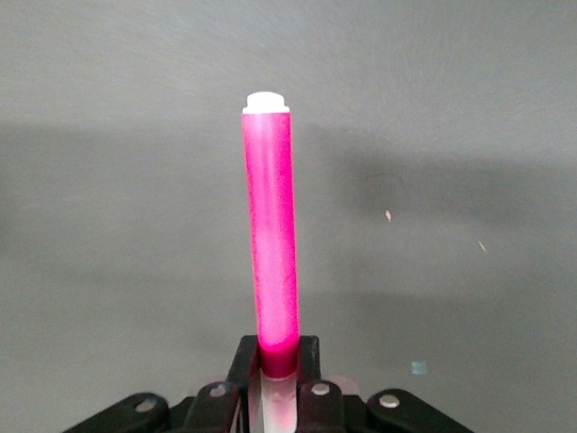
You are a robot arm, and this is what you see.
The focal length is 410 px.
Question: Point (415, 27): how much farther than point (148, 415)?
Answer: around 84 millimeters

Question: Point (559, 293) — depth?
Answer: around 219 millimeters

Question: How far is point (400, 140) from me, looking through this camera?
Answer: around 207 millimeters

Question: Give me the range from the camera to point (172, 30).
Answer: around 205 millimeters

Question: distance point (115, 96) and point (415, 27)
Answer: around 154 millimeters

Question: Range to point (306, 145)?
Answer: around 213 millimeters

